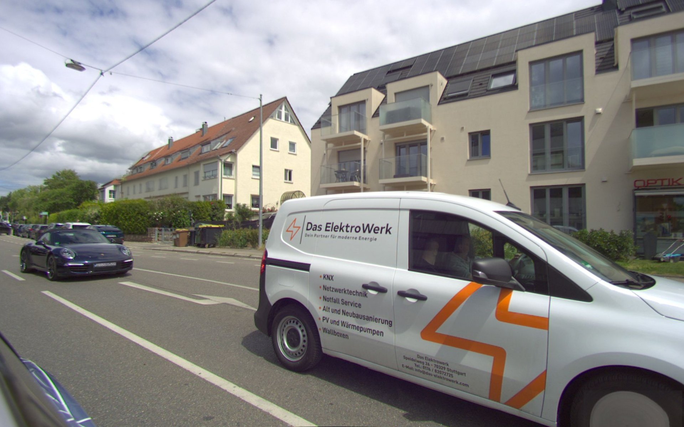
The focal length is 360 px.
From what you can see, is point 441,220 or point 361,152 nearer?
point 441,220

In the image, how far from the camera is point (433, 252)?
3870 millimetres

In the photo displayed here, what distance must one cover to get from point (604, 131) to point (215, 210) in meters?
26.3

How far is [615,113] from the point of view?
46.3ft

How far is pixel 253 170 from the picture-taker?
3386 centimetres

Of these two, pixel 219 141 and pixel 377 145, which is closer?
pixel 377 145

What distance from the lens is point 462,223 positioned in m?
2.70

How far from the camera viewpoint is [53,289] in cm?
782

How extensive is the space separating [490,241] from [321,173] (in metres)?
20.1

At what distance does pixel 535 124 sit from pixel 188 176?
34.4 meters

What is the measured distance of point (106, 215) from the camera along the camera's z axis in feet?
104

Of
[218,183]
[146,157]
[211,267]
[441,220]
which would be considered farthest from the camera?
[146,157]

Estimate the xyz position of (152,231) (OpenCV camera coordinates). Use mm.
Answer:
(-13519, 1336, 26082)

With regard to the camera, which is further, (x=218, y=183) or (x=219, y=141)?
(x=219, y=141)

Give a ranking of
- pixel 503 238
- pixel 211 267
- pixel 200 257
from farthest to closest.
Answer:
pixel 200 257 > pixel 211 267 > pixel 503 238

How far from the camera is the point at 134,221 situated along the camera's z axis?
27902 millimetres

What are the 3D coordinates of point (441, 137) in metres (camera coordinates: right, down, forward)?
(5.32, -3.70, 18.08)

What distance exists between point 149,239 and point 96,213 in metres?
10.3

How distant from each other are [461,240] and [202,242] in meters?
20.3

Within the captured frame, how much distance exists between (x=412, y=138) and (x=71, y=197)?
179 ft

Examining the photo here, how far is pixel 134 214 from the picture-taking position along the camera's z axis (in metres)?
27.8

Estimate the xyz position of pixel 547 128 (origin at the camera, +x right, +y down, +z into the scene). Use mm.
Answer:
(9225, -3589, 15587)

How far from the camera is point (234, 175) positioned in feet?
107
